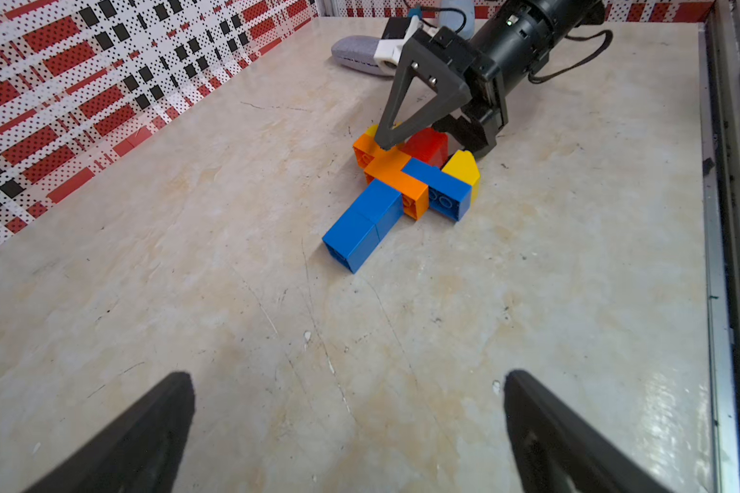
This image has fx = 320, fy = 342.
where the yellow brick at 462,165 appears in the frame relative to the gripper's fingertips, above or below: above
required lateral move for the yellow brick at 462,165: right
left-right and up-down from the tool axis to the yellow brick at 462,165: right: 113 millimeters and down: 21 millimeters
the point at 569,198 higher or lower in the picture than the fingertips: higher
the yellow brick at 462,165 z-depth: 310 millimeters
